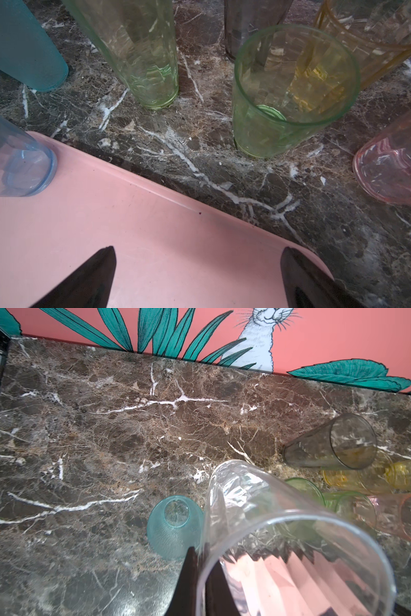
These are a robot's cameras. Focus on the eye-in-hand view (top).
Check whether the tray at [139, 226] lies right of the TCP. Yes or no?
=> No
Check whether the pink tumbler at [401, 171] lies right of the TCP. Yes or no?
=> Yes
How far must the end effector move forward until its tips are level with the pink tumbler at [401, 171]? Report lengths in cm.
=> 5.6 centimetres along the approach axis.
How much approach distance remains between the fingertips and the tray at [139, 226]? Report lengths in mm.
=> 71 millimetres from the fingertips.
